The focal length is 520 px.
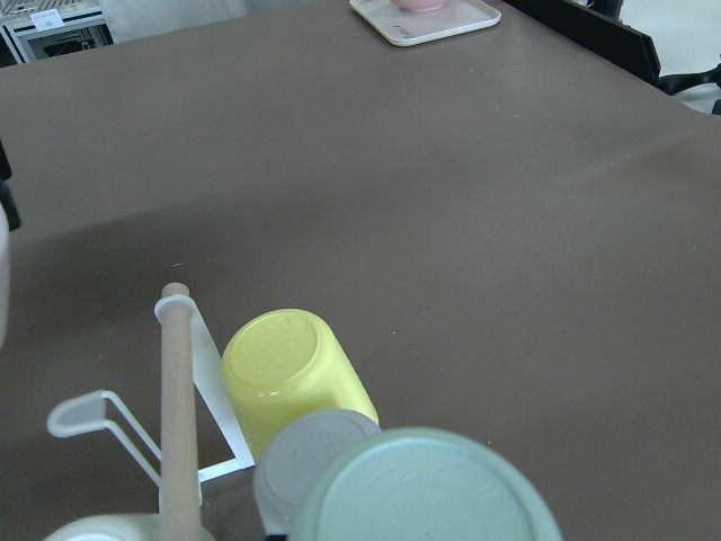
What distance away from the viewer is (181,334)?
0.811ft

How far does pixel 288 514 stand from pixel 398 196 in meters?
0.449

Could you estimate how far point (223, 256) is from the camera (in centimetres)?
56.1

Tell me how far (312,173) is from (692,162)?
1.452ft

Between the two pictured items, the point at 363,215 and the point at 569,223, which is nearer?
the point at 569,223

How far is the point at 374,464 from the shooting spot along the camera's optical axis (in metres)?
0.123

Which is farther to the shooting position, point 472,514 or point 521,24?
point 521,24

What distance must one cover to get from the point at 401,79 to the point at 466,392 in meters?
0.587

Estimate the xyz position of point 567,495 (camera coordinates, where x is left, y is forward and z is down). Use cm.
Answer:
(-13.5, 34.1, 14.9)

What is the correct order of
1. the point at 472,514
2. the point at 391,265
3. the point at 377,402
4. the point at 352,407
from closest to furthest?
1. the point at 472,514
2. the point at 352,407
3. the point at 377,402
4. the point at 391,265

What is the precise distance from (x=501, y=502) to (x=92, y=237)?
2.022ft

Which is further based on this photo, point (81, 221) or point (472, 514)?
point (81, 221)

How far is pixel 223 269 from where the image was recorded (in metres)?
0.546

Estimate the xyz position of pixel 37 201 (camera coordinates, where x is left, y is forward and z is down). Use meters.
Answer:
(0.430, 0.689, -0.090)

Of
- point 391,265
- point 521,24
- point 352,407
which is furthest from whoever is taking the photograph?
point 521,24

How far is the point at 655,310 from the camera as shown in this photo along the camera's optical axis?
442mm

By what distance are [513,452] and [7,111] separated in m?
1.019

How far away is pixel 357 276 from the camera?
0.514 meters

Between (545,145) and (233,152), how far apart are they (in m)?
0.413

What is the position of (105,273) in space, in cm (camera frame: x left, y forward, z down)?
(27.8, 56.3, 0.5)

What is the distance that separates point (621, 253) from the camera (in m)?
0.496

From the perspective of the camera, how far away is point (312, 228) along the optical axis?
1.902 feet

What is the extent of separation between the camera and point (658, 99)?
2.277 feet
